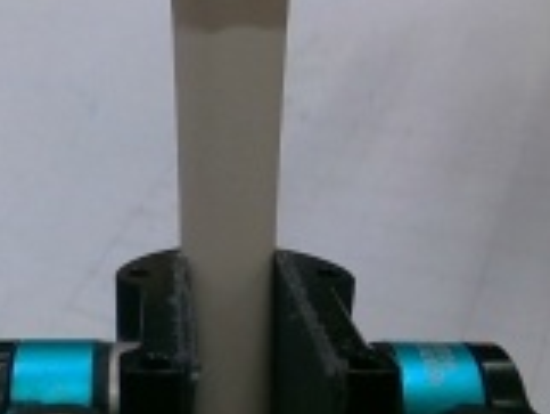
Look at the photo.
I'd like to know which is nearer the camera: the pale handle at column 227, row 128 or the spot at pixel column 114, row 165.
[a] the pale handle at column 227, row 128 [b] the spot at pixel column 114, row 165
a
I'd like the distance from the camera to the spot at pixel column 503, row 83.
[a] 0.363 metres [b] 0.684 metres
a
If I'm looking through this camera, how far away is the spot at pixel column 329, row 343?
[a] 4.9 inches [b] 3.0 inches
b
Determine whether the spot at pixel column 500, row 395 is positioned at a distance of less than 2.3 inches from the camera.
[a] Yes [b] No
b
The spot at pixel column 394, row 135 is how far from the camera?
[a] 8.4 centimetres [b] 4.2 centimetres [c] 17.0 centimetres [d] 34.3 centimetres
d
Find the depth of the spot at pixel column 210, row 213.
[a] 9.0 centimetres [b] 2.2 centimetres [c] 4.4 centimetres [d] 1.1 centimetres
a
